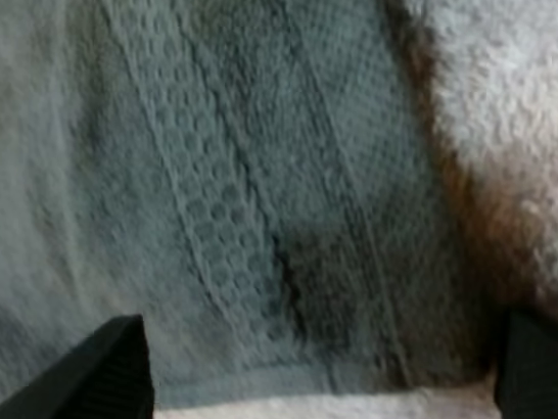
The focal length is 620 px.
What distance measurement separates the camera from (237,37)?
13.1 centimetres

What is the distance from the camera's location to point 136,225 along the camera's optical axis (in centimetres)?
17.9

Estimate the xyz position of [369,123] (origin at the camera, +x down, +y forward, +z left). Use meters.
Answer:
(-0.016, 0.117, -0.017)

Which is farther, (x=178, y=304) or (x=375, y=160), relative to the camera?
(x=178, y=304)

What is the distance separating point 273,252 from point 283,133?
29 millimetres

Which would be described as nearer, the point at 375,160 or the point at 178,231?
the point at 375,160

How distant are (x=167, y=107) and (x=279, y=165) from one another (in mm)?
34

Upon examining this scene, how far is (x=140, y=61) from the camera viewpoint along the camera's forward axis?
15.2cm

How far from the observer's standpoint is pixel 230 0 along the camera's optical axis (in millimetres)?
130

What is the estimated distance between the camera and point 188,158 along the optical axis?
0.149 m

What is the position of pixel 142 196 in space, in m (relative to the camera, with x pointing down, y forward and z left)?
(-0.003, 0.171, 0.037)

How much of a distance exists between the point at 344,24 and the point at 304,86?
15mm

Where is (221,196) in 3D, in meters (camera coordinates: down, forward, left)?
(-0.003, 0.147, 0.014)

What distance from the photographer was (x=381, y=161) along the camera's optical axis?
0.116 m

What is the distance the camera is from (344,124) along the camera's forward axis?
12.0cm

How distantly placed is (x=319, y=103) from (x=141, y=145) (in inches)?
2.35

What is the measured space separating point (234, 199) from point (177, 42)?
0.038m

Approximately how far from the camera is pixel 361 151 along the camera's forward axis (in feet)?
0.389

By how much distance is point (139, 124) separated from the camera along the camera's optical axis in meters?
0.161

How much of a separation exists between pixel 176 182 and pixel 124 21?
0.040 m
